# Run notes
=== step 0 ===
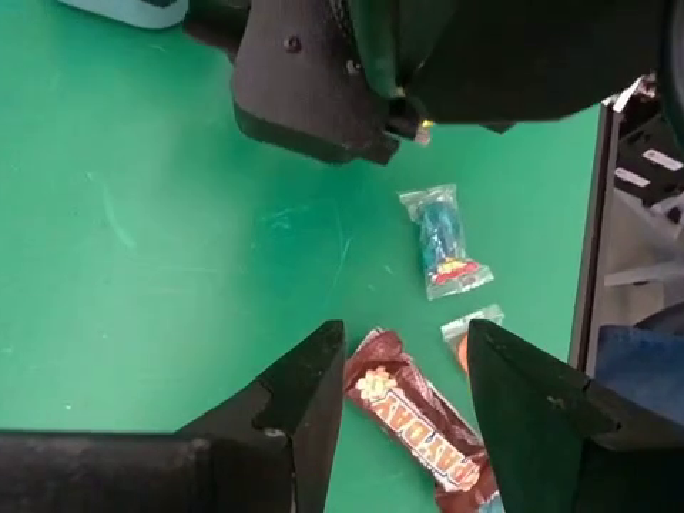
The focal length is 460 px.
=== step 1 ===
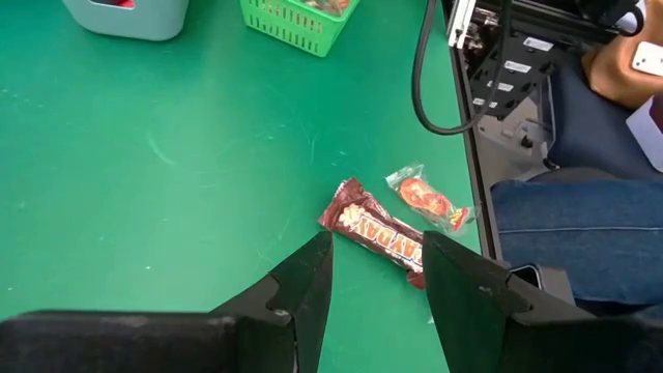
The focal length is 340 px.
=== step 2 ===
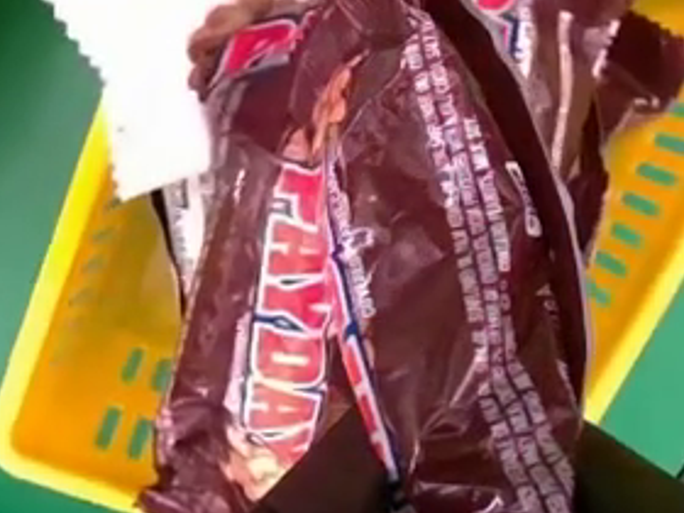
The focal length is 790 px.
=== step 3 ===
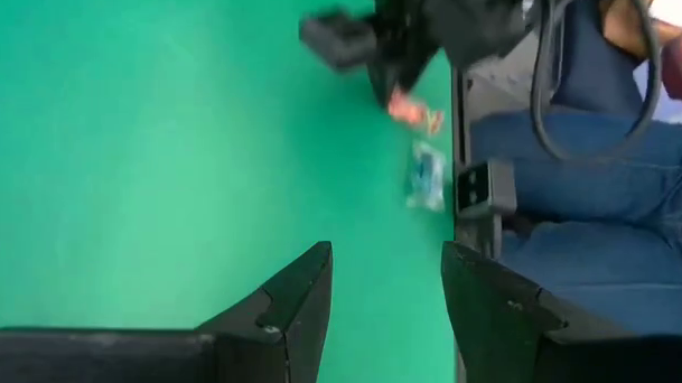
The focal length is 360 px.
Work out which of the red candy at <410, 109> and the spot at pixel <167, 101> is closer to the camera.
spot at pixel <167, 101>

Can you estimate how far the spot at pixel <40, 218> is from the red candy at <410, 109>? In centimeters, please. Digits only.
30.9

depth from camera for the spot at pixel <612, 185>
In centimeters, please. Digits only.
52.6

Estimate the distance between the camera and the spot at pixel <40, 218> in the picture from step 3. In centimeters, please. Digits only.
24.3

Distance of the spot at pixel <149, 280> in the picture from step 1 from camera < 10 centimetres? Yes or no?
no

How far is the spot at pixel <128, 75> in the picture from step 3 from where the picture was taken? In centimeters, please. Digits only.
29.5

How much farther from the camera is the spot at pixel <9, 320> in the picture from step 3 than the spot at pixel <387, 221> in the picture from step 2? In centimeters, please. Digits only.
13.1

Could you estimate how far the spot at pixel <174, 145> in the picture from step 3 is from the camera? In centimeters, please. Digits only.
28.5

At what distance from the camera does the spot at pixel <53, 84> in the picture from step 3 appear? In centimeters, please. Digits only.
27.6

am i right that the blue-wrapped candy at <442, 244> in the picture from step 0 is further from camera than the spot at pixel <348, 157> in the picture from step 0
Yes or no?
yes

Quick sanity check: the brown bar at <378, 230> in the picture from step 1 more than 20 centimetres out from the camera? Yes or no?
yes

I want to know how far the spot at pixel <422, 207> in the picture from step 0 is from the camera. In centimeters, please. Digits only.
28.5

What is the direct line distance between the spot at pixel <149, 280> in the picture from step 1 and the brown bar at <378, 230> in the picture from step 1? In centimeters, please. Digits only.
15.5

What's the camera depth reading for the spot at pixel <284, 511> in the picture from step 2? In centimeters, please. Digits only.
7.1

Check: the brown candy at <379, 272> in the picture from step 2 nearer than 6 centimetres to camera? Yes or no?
no

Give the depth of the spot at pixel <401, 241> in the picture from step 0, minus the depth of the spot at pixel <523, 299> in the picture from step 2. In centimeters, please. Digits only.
19.0

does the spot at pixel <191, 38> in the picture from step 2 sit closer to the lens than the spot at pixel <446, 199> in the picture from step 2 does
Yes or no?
no

